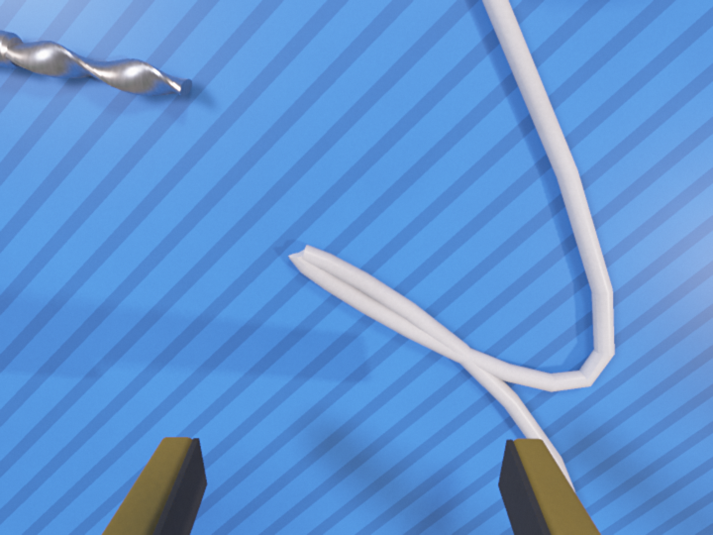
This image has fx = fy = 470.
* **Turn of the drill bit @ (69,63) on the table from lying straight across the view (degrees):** 11
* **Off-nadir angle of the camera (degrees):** 15
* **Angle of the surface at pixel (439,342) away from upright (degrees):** 89
